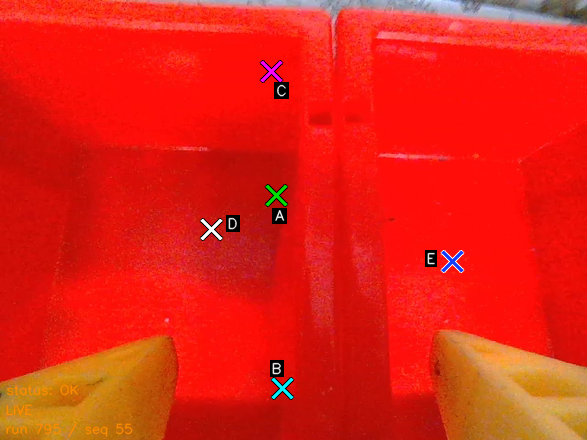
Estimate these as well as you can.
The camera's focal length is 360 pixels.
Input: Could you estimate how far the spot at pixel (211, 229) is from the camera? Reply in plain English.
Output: The z-distance from the camera to the spot at pixel (211, 229) is 16.3 centimetres.
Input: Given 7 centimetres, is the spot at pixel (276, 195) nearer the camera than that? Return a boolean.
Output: False
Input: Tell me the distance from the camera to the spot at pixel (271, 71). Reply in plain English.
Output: The camera depth at the spot at pixel (271, 71) is 11.8 centimetres.
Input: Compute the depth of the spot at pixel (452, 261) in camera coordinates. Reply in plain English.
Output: The z-distance from the camera to the spot at pixel (452, 261) is 16.7 centimetres.
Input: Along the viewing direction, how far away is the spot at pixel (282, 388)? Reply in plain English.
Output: Along the camera's viewing axis, the spot at pixel (282, 388) is 14.8 centimetres out.
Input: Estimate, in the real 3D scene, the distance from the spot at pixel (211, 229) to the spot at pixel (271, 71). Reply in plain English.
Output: The distance from the spot at pixel (211, 229) to the spot at pixel (271, 71) is 7.6 centimetres.
